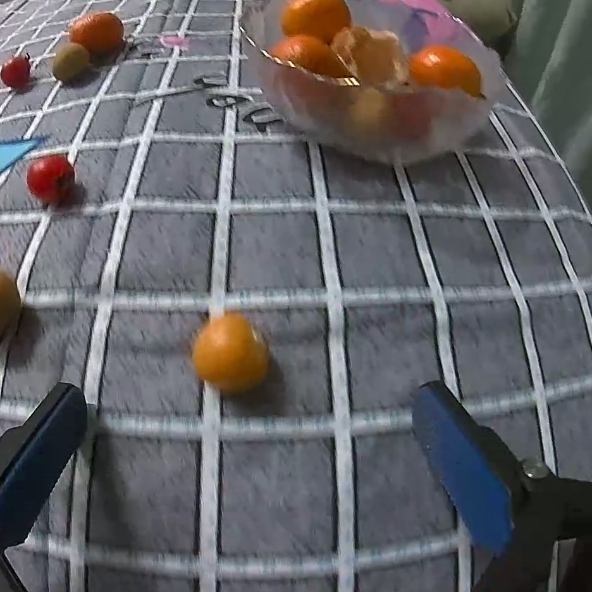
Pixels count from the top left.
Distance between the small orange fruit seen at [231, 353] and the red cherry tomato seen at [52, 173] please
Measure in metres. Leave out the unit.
0.109
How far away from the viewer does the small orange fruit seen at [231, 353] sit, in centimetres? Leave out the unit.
10.4
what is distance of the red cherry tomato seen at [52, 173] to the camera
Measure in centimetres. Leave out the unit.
14.5
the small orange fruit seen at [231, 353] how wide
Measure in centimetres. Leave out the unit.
2.1
